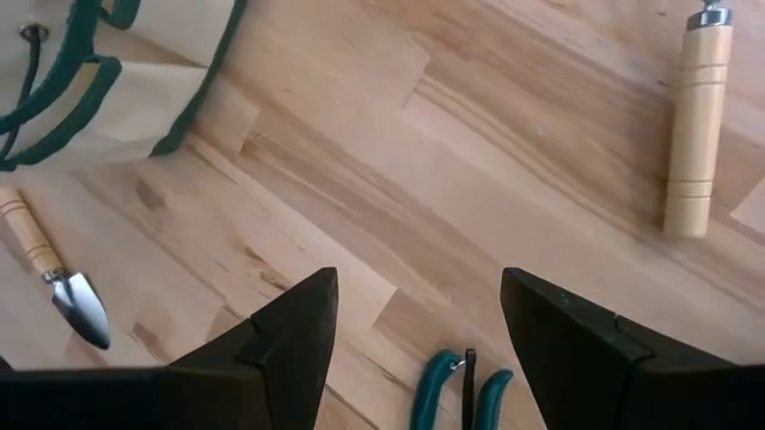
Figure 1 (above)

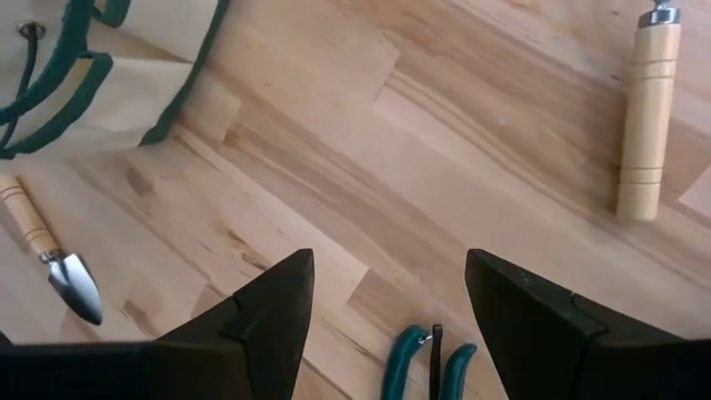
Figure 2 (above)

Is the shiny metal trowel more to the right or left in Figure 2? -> left
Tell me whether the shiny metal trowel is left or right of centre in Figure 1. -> left
